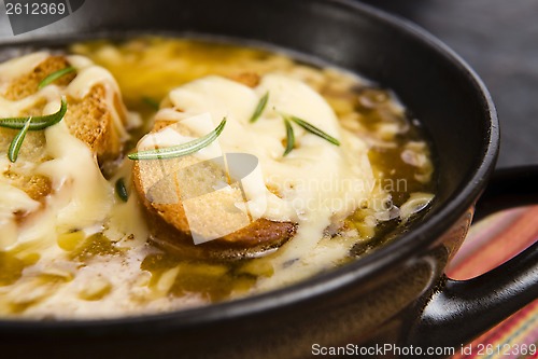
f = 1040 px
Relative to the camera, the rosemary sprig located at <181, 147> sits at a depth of 28.4 cm.
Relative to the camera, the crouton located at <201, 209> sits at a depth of 28.0 cm.
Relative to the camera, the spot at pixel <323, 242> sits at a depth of 27.7 cm.
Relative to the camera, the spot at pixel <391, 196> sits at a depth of 30.2 cm.
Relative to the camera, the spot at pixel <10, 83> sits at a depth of 32.4 cm.
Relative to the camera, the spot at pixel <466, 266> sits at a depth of 34.0 cm.
